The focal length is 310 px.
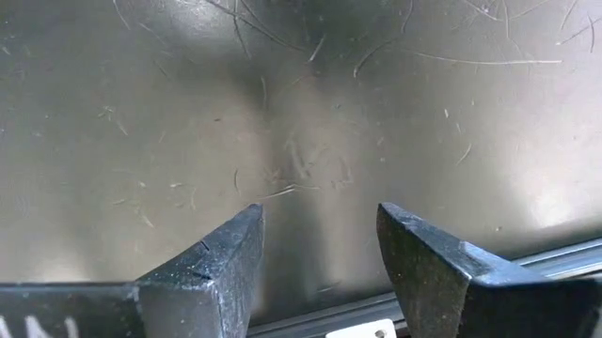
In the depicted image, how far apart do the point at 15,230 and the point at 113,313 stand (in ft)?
0.644

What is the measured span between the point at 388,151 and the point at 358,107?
0.032 meters

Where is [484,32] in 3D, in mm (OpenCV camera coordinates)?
(83, -62, 135)

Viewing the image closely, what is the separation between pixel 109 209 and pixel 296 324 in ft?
0.515

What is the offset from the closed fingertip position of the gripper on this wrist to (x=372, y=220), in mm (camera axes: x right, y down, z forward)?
(35, 13, 81)

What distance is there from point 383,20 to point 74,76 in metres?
0.134

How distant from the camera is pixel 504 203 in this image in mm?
192

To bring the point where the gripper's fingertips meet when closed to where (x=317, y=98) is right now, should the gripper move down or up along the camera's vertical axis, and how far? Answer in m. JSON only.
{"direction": "up", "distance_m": 0.052}

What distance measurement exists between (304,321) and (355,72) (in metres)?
0.189

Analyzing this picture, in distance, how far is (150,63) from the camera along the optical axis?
13.0 cm

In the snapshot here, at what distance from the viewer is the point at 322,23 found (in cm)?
12.8

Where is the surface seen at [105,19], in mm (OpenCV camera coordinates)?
(-77, -60, 119)

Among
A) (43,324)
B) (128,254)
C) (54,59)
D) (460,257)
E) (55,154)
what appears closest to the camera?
(43,324)

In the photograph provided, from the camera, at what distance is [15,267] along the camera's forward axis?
0.612 feet

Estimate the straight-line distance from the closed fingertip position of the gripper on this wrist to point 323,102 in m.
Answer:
0.063

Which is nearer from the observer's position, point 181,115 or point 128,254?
point 181,115

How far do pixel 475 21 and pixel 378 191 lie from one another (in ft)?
0.314

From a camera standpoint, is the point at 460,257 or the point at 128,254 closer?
the point at 460,257

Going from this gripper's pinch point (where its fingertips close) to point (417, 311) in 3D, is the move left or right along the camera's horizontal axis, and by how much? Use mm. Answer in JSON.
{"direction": "right", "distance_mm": 20}

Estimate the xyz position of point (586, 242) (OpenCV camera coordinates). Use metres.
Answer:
(0.208, 0.054, 0.220)

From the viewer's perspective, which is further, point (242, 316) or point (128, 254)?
point (128, 254)

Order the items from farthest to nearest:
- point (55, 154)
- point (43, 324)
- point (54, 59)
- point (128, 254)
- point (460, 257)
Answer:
1. point (128, 254)
2. point (55, 154)
3. point (54, 59)
4. point (460, 257)
5. point (43, 324)

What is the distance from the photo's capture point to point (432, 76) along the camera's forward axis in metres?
0.144

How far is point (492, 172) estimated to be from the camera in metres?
0.178

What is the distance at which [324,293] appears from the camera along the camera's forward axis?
22.5cm

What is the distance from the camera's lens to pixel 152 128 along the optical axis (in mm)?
146

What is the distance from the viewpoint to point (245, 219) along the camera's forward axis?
90mm
